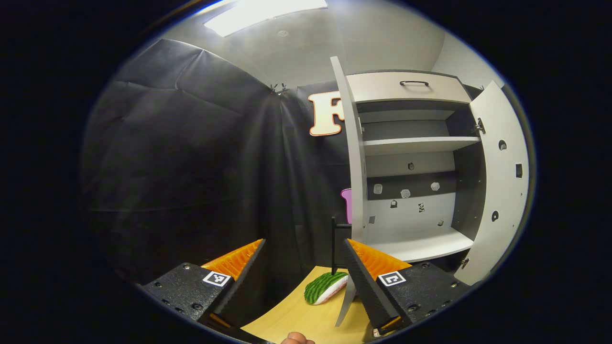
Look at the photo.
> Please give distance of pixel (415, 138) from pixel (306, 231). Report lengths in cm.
77.1 centimeters
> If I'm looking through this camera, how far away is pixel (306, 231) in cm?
84.1 centimeters
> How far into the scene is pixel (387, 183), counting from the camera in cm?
59.7 centimeters
